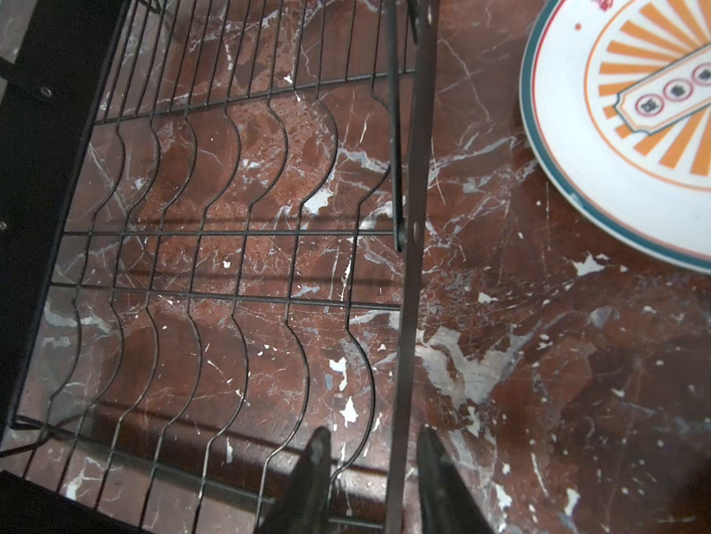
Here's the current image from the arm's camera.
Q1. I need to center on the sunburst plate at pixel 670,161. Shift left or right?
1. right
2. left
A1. 1

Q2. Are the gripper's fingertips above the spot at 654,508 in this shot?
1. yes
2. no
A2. 1

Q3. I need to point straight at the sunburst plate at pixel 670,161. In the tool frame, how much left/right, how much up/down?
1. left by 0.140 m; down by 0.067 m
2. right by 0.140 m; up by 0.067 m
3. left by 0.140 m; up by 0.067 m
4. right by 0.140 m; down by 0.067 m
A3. 2

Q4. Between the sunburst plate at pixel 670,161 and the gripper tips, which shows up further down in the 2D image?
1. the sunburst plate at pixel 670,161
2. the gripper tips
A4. 2

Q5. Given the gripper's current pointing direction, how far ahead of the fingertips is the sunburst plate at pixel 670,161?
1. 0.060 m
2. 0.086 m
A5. 2

